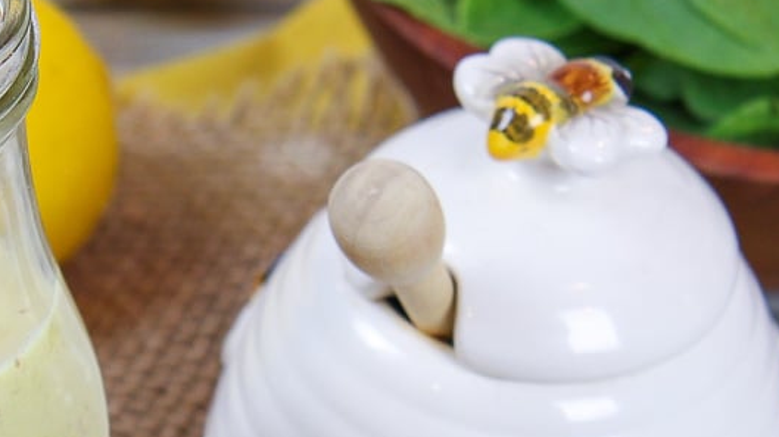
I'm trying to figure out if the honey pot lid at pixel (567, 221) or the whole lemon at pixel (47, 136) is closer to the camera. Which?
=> honey pot lid
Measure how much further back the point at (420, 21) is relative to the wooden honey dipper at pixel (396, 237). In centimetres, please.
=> 14.9
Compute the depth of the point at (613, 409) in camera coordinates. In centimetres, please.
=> 35.7
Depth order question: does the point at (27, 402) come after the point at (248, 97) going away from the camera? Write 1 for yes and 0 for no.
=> 0
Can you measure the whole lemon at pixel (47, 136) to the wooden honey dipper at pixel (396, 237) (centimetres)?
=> 13.1
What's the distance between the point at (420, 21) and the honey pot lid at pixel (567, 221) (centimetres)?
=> 13.2
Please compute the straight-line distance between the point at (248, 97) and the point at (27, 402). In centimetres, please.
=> 23.4
